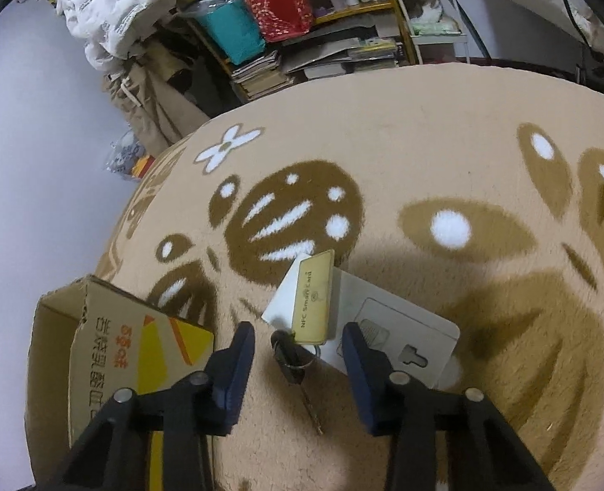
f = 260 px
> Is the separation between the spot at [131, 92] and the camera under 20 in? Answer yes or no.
no
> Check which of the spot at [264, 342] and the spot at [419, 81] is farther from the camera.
the spot at [419, 81]
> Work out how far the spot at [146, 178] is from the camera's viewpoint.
18.3 in
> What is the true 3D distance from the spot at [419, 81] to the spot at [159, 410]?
13.4 in
